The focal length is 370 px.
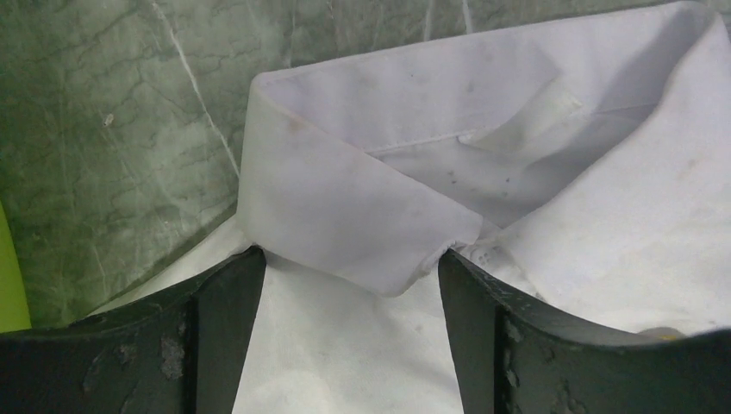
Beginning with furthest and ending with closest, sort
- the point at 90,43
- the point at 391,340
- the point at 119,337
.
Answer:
1. the point at 391,340
2. the point at 90,43
3. the point at 119,337

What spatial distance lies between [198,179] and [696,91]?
17.4cm

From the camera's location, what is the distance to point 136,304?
3.45 inches

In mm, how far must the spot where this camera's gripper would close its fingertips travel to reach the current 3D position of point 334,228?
18

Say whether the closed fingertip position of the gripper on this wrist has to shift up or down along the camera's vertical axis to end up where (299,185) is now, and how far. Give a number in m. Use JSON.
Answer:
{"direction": "up", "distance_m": 0.025}

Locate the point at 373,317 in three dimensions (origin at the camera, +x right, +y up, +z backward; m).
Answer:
(0.004, -0.046, -0.159)

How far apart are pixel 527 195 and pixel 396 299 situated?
2.65 inches

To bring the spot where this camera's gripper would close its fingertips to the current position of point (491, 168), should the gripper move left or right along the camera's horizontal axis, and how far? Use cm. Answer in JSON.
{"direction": "right", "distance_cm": 5.4}

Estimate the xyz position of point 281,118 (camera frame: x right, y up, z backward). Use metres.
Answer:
(-0.027, 0.030, -0.121)

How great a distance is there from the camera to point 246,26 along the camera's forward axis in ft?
0.408

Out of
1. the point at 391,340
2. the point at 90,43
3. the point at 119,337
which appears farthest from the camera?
the point at 391,340

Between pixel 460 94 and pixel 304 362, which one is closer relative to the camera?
pixel 460 94

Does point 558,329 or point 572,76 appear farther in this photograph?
point 572,76

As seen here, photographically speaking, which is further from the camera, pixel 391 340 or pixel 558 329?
pixel 391 340

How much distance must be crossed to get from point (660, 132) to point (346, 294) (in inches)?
4.95

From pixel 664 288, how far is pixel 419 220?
12.0 centimetres

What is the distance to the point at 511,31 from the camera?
0.423 feet

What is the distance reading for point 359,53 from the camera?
129mm

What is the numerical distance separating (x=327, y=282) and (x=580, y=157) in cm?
11.0

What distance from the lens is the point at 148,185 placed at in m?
0.139

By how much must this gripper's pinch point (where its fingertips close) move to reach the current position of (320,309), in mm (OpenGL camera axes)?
(-13, -25, -7)

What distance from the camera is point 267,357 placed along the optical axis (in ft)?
0.539

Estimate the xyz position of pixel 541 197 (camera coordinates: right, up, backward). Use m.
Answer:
(0.069, 0.004, -0.145)

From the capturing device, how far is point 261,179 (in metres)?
0.127

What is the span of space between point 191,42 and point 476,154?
10.7cm

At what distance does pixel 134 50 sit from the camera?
0.410 feet

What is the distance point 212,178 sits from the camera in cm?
14.0
